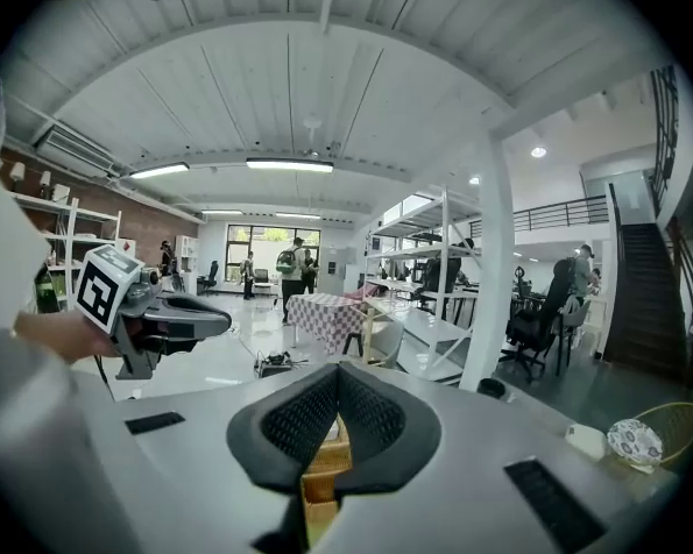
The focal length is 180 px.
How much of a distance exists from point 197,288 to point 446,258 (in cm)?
657.3

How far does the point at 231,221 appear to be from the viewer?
14.807 feet

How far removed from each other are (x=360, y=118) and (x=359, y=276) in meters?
4.635

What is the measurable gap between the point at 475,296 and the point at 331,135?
2523 millimetres

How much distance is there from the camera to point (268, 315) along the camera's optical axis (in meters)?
3.634

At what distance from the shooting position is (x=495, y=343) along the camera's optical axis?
50.62 inches

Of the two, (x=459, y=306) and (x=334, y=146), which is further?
(x=459, y=306)

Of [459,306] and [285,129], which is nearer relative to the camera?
[285,129]

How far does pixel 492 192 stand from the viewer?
1.242m

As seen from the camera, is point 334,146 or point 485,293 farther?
point 334,146

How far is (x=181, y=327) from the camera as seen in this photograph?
0.152 meters

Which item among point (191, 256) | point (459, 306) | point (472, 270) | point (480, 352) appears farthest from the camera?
point (472, 270)

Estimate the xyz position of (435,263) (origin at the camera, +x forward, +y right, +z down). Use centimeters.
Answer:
(140.4, 75.1, -11.2)

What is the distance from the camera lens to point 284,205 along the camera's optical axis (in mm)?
3987

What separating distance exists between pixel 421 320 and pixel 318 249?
3.769 meters

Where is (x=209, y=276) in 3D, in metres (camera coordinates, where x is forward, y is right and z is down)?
(4.732, -4.371, -0.001)

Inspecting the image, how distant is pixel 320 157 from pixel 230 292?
5.107 m

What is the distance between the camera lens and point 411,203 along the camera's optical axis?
692.6 centimetres

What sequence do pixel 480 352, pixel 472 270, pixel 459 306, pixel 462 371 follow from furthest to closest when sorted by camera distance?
1. pixel 472 270
2. pixel 459 306
3. pixel 462 371
4. pixel 480 352

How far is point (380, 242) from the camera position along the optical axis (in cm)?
513.7

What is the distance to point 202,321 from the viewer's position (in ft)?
0.559

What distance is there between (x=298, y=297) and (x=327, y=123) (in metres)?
2.215

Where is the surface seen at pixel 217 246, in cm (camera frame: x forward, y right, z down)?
(475.4, -408.8, -96.8)
